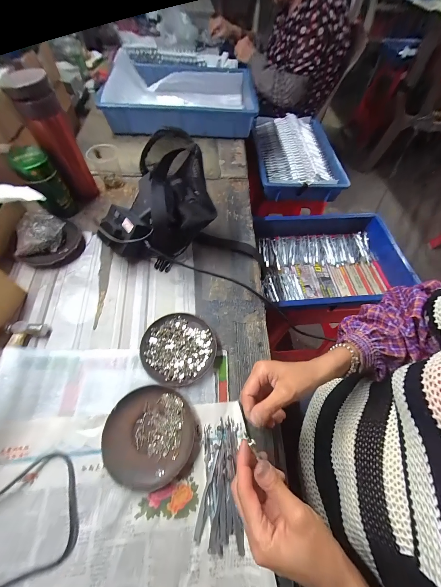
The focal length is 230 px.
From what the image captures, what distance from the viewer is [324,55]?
89.9 centimetres

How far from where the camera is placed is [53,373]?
0.343 metres

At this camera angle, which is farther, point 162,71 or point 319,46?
point 319,46

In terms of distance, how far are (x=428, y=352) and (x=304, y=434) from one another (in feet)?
0.726

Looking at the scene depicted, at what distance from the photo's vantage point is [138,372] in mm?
352

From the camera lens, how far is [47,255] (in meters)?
0.437

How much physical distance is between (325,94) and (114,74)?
2.858ft

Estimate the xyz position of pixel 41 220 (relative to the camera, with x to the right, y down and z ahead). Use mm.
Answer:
(-333, -135, 424)

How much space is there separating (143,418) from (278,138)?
974 millimetres

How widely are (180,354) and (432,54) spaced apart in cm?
200.6

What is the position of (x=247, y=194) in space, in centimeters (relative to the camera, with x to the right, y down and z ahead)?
(6.8, -24.8, 57.2)

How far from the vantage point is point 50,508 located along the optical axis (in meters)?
0.273

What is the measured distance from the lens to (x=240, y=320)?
0.412 m

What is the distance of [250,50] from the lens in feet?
3.110

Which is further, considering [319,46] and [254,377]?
[319,46]

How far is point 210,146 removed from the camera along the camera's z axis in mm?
634

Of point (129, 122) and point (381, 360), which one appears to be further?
point (129, 122)

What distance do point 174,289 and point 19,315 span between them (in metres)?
0.261

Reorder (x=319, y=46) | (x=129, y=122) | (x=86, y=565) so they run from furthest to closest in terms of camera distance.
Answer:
(x=319, y=46) → (x=129, y=122) → (x=86, y=565)

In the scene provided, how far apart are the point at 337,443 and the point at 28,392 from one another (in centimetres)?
44.6

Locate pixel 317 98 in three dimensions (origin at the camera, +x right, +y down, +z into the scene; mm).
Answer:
(418, -839, 981)

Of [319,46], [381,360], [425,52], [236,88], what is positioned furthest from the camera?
[425,52]

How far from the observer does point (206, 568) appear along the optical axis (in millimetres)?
255
